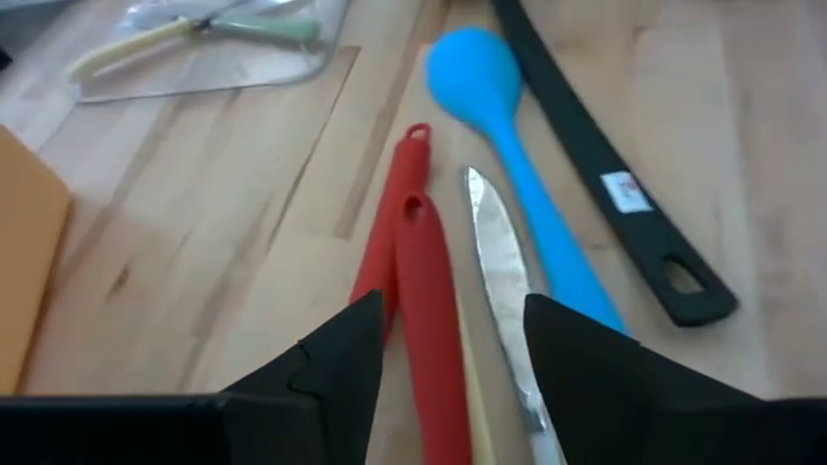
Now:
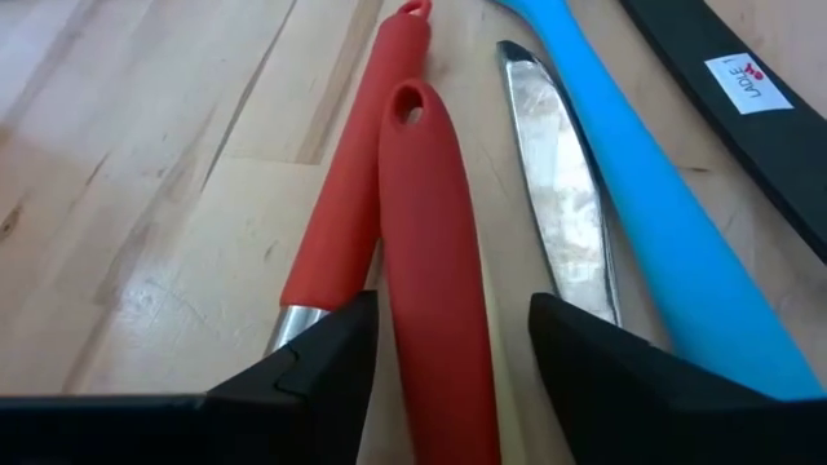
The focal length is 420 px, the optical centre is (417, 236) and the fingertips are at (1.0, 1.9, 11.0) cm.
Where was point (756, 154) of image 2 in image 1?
[629, 239]
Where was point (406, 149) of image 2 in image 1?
[412, 238]
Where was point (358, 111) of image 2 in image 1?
[382, 209]
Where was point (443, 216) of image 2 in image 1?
[432, 288]
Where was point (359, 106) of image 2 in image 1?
[382, 205]
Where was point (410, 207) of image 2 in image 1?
[415, 279]
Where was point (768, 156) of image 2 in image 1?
[635, 241]
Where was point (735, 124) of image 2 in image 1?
[617, 219]
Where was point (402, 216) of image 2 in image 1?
[411, 285]
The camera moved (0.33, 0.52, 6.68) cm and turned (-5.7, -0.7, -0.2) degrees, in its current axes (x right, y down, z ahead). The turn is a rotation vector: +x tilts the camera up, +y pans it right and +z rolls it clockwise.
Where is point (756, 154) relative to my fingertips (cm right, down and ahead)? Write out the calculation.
Same point in image 1: (629, 239)
Lens distortion: small
Corrected for the turn = (629, 239) rotated by (5.7, 0.7, 0.2) degrees = (636, 198)
Shift in x = 636 - 756 = -120 px
Pixels from centre = 636 - 417 = 219 px
Depth = (focal length * move right - pixels from centre * move ahead) / shift = (420 * 0.33 - 219 * 6.68) / (-120) = (138.6 - 1462.92) / (-120) = -1324.32 / (-120) = 11.0 cm
Right of the camera = (x - centre x) * depth / focal length = (756 - 417) * 11.0 / 420 = 8.9 cm
Down from the camera = (y - centre y) * depth / focal length = (154 - 236) * 11.0 / 420 = -2.1 cm
From the fingertips = (right, down, depth) - fingertips = (8.9, -2.1, 11.0) - (1.0, 1.9, 11.0) = (7.9, -4.0, 0.0) cm
Would closing now pinch that exact spot? no
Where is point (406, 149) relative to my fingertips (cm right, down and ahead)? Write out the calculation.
Same point in image 1: (412, 238)
Lens distortion: small
Corrected for the turn = (412, 238) rotated by (5.7, 0.7, 0.2) degrees = (417, 196)
Shift in y = 196 - 149 = 47 px
Pixels from centre = 196 - 236 = -40 px
Depth = (focal length * move down - pixels from centre * move ahead) / shift = (420 * 0.52 - (-40) * 6.68) / 47 = (218.4 - (-267.2)) / 47 = 485.6 / 47 = 10.3 cm
Right of the camera = (x - centre x) * depth / focal length = (406 - 417) * 10.3 / 420 = -0.3 cm
Down from the camera = (y - centre y) * depth / focal length = (149 - 236) * 10.3 / 420 = -2.1 cm
From the fingertips = (right, down, depth) - fingertips = (-0.3, -2.1, 10.3) - (1.0, 1.9, 11.0) = (-1.3, -4.0, -0.7) cm
Would closing now pinch that exact spot? no
